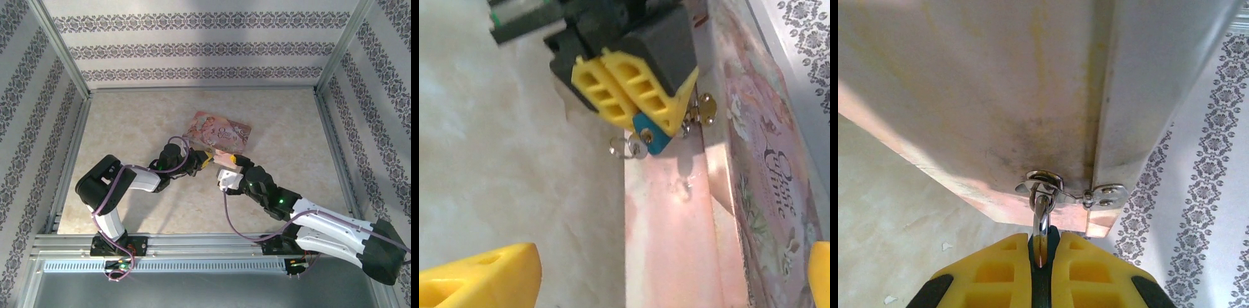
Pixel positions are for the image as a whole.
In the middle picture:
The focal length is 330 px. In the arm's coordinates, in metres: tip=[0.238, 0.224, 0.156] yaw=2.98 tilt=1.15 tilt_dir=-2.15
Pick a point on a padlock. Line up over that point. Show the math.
Padlock: pixel (650, 137)
Spot straight below the gripper: (501, 295)
Error right in the image: about 0.029 m
Error up in the image: about 0.075 m
Image right, in the arm's axes = (cos(yaw), sin(yaw)) = (cos(2.98), sin(2.98)) = (-0.987, 0.161)
Image up, in the arm's axes = (-sin(yaw), cos(yaw)) = (-0.161, -0.987)
Move = error right * image right + error up * image up = 0.029 * (-0.987, 0.161) + 0.075 * (-0.161, -0.987) = (-0.041, -0.069) m
Goal = tip + move = (0.238, 0.224) + (-0.041, -0.069) = (0.197, 0.155) m
Distance to move = sqrt((-0.041)^2 + (-0.069)^2) = 0.080 m
Lined up to begin with (within 0.02 m)? 0.080 >= 0.02, so no
